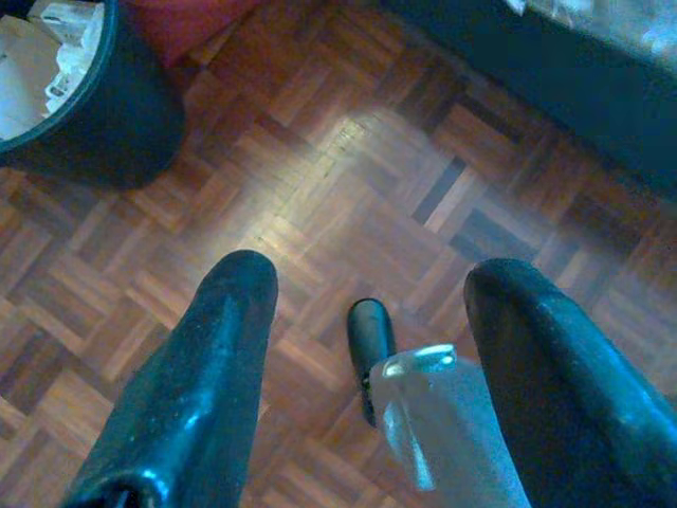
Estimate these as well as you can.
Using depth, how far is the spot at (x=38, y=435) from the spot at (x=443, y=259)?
Around 0.697 meters, point to point.
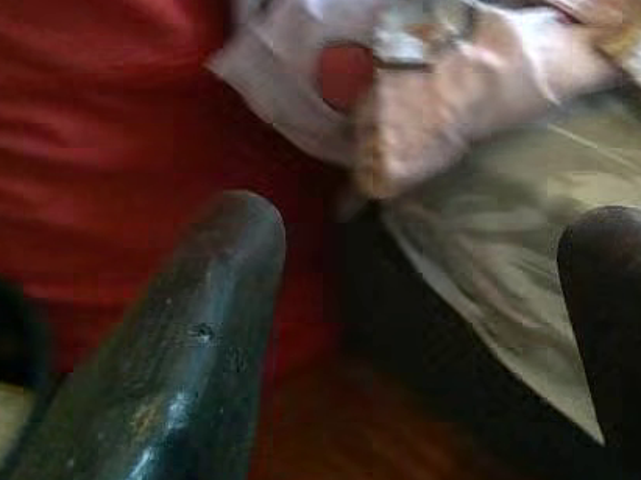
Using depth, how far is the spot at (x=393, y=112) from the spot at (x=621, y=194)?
Around 0.176 meters, point to point.
